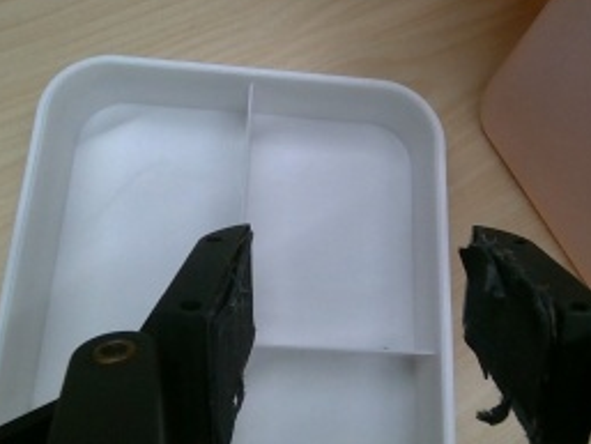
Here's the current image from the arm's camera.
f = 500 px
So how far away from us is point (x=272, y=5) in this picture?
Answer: About 9.7 inches
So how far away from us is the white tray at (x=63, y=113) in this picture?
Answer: About 8.2 inches
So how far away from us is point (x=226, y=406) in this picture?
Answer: About 3.2 inches
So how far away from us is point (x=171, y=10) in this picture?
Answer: About 9.6 inches
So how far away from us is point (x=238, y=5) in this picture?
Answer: About 9.7 inches
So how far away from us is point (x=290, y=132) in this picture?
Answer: About 9.0 inches
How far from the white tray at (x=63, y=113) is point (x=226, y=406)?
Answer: About 6.6 inches
